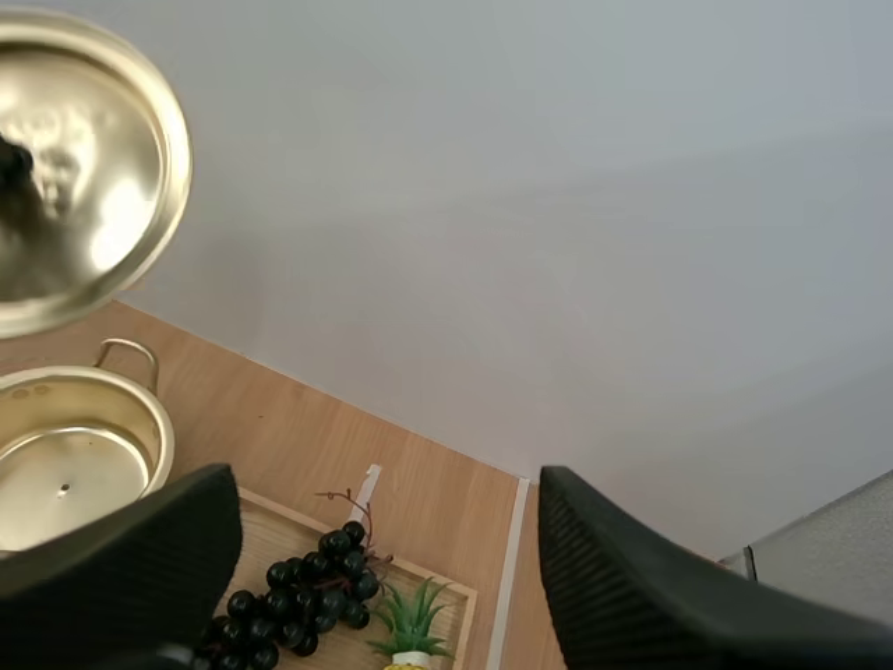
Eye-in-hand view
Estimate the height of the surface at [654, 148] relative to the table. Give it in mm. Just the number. 387
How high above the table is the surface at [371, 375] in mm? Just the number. 62
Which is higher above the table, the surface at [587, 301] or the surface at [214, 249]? surface at [587, 301]
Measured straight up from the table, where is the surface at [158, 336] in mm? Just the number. 0
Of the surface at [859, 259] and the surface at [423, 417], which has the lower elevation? surface at [423, 417]
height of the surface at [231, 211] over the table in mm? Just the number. 192
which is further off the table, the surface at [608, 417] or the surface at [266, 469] surface at [608, 417]
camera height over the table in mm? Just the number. 507
